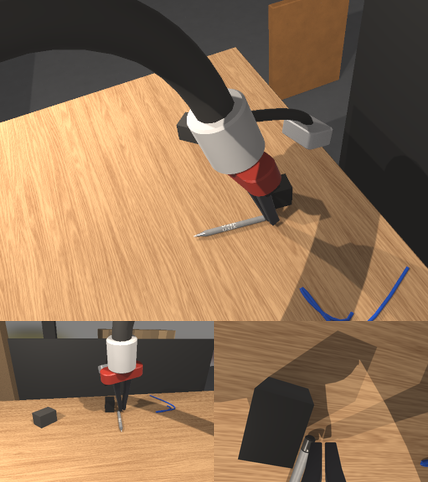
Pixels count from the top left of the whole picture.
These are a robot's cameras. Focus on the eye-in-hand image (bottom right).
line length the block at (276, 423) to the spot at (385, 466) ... 118 mm
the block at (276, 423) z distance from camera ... 74 mm
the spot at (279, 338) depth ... 98 mm
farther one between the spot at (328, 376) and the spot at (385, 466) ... The spot at (385, 466)
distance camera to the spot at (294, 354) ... 102 mm
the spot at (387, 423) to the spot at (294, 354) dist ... 93 mm
